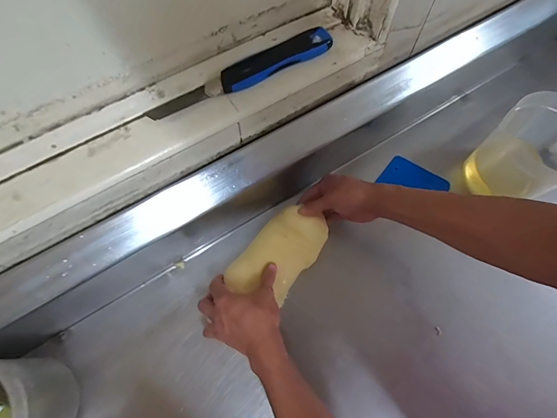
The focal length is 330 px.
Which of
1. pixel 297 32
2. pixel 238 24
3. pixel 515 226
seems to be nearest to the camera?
pixel 515 226

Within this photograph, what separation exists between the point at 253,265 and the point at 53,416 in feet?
1.028

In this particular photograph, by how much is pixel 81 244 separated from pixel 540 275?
20.05 inches

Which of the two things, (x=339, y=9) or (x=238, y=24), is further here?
(x=339, y=9)

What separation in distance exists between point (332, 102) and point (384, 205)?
166 millimetres

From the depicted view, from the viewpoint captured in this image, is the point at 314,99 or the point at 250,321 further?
the point at 314,99

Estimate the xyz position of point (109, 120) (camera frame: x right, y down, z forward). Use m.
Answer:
(-0.184, -0.096, 0.377)

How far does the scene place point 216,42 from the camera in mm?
378

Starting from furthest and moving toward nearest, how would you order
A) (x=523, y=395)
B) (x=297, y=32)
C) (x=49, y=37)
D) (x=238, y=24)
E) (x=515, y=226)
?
(x=523, y=395) > (x=297, y=32) > (x=238, y=24) > (x=515, y=226) > (x=49, y=37)

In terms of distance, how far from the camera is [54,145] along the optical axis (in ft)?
1.199

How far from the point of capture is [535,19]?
0.536m

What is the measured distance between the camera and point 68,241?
1.295 ft

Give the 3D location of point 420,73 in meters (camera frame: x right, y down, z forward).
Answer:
(0.226, -0.214, 0.516)

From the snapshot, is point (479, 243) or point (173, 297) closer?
point (479, 243)

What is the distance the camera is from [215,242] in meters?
0.549

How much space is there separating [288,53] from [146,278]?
0.384 meters

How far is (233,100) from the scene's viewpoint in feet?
1.291

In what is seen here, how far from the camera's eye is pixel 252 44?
1.327 feet

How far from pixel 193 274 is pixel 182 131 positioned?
0.246m

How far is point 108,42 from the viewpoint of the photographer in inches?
12.52

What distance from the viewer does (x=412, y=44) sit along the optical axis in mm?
477

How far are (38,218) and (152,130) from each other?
143mm

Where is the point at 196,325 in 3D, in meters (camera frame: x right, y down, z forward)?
(-0.123, 0.175, 0.510)
